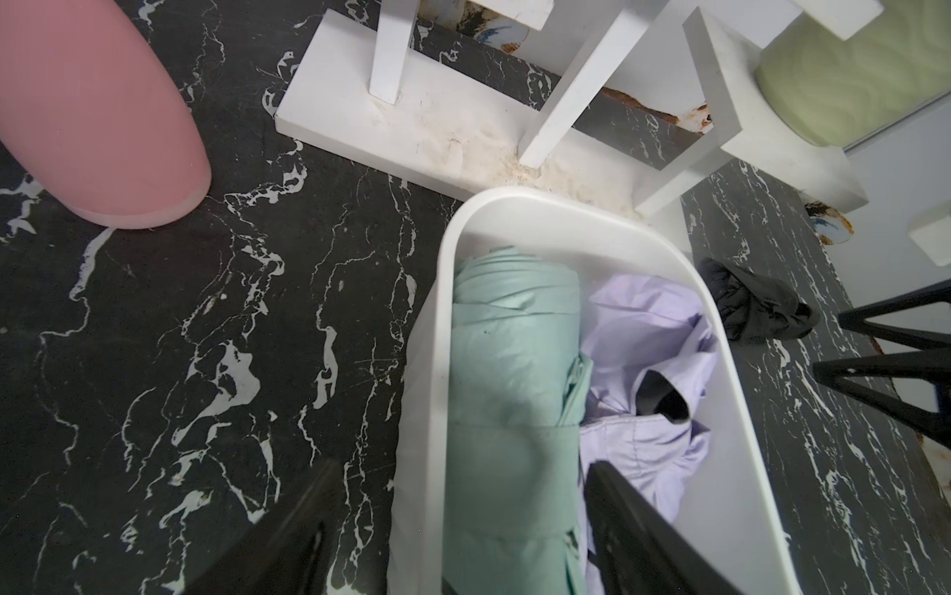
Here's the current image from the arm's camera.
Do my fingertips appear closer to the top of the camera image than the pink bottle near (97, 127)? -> No
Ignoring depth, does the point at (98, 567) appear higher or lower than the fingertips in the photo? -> Lower
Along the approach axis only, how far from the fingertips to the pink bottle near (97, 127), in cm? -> 10.8cm
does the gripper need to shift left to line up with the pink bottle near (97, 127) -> Yes
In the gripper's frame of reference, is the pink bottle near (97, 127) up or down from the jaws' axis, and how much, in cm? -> 8.2cm up
